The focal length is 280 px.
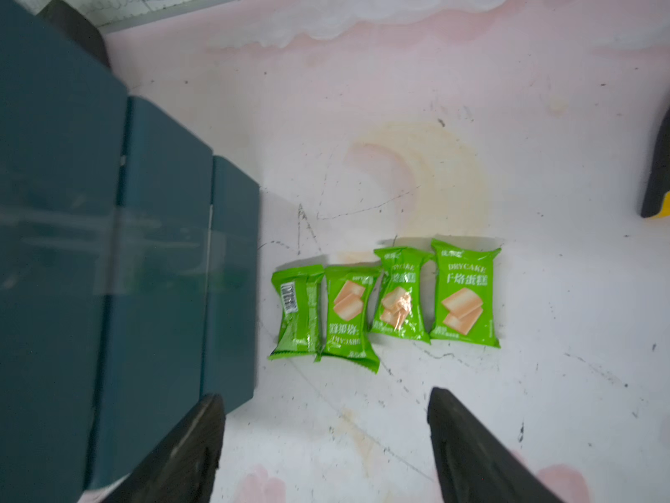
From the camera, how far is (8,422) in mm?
103

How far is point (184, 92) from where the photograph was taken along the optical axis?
0.369 m

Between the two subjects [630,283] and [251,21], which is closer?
[630,283]

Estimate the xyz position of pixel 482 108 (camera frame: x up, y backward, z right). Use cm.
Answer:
(12.2, -26.3, 13.5)

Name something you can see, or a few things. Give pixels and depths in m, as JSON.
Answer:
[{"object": "pink table", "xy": [534, 348], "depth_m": 0.224}, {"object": "blue drawer", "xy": [230, 270], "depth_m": 0.241}]

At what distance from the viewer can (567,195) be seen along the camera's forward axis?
23.6 centimetres

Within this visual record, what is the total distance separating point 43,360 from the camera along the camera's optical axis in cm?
11.4

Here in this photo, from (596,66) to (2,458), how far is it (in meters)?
0.433

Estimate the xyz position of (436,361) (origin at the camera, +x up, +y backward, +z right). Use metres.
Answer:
(-0.085, -0.241, 0.084)

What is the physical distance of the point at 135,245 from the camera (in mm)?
156

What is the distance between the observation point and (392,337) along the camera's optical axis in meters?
0.252

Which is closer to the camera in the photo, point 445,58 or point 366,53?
point 445,58

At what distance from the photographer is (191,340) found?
193 millimetres

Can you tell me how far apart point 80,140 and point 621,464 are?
374 millimetres

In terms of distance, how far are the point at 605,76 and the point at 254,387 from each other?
15.88 inches

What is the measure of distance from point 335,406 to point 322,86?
0.307 m

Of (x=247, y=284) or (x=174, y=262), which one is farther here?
(x=247, y=284)

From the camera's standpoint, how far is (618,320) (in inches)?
8.43
